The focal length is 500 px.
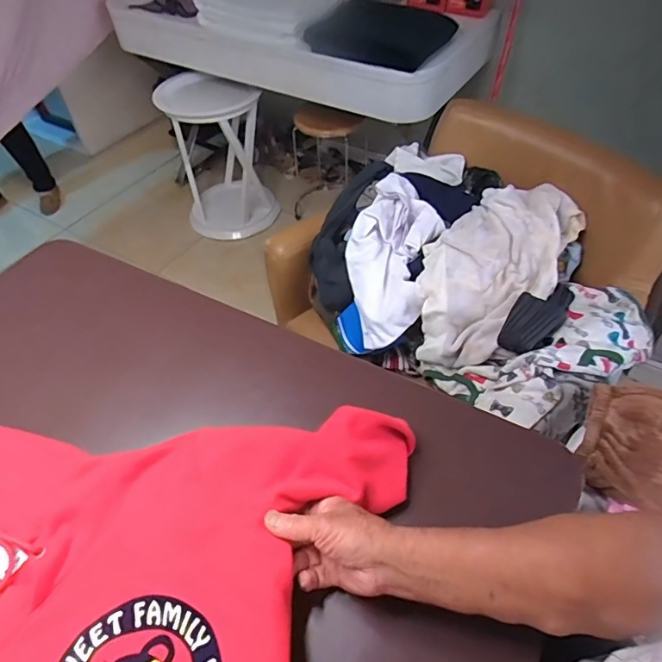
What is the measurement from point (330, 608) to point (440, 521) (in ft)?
0.547

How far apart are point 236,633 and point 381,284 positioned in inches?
26.60

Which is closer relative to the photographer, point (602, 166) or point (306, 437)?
point (306, 437)

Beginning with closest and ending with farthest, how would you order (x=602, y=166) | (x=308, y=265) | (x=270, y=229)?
(x=602, y=166), (x=308, y=265), (x=270, y=229)

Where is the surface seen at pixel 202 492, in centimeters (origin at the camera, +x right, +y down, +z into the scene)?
(-14.3, 17.9, 55.3)

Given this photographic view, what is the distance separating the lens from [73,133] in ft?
8.040

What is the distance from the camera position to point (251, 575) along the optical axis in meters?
0.485

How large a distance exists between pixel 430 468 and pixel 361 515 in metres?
0.169

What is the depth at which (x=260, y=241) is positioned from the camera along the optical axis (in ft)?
6.737

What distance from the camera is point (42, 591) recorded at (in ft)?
1.729

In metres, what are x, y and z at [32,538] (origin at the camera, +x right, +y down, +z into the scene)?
(-0.333, 0.231, 0.557)

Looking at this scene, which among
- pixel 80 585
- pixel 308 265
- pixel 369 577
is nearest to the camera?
pixel 369 577

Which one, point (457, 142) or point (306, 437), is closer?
point (306, 437)

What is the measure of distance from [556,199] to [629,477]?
0.583 m

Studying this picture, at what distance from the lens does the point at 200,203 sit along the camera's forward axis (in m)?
2.039

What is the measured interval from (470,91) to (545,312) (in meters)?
0.973

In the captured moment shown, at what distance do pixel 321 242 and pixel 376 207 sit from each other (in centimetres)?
14.8

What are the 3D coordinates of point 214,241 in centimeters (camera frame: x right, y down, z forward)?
(-47.5, -36.3, 202.7)

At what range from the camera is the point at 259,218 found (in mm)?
2082

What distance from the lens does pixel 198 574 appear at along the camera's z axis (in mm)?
499

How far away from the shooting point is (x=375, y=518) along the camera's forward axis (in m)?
0.472

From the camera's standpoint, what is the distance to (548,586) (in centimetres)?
41.6
